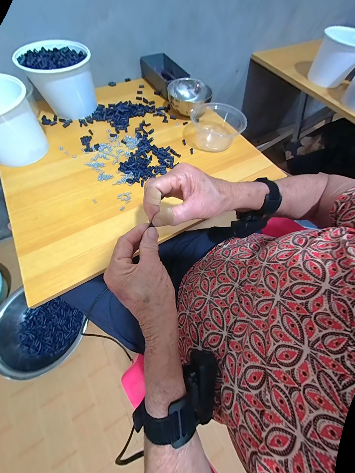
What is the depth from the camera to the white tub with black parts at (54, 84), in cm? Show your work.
Edge pixels: (12, 60), (89, 60)
Real size parallel to the image plane: about 21.1 cm
Size in the image = 89 - 12 = 77 px
Focal length: about 170 px
Depth = focal length * real size / size in the image = 170 * 21.1 / 77 = 46.6 cm
